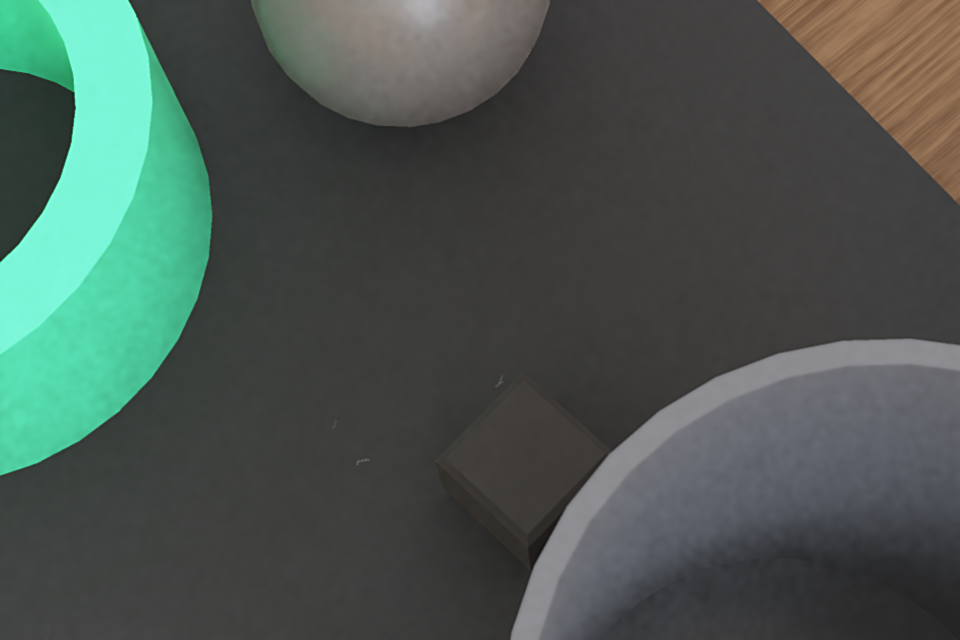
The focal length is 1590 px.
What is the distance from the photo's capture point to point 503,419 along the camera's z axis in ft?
0.903

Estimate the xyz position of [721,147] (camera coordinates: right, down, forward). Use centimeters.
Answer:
(4.8, -3.4, 31.5)

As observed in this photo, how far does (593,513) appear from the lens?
176 millimetres

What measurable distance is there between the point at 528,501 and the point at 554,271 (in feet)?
0.182

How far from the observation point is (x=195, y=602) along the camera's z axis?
0.950 feet

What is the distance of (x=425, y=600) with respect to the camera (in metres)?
0.287

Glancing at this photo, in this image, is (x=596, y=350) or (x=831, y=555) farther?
(x=596, y=350)

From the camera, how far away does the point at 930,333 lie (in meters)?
0.299

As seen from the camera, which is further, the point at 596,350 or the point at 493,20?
the point at 596,350

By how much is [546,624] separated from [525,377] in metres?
0.105

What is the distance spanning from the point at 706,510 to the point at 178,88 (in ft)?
0.500

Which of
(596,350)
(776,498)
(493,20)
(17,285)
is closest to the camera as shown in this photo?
(776,498)

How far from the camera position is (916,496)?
0.750ft

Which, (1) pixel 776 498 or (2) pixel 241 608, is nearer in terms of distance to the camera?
(1) pixel 776 498

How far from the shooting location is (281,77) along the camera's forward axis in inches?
12.83

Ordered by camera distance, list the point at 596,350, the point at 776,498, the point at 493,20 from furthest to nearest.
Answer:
the point at 596,350 > the point at 493,20 > the point at 776,498

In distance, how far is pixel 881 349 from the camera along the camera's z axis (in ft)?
0.594

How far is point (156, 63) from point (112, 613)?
0.100m

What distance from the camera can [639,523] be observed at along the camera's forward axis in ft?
0.695

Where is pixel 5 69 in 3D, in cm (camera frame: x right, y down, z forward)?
(-9.8, -5.2, 33.0)

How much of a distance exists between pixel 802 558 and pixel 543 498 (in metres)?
0.049

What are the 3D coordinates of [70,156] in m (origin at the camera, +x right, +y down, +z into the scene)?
(-0.069, -0.028, 0.268)

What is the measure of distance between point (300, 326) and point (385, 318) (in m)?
0.016
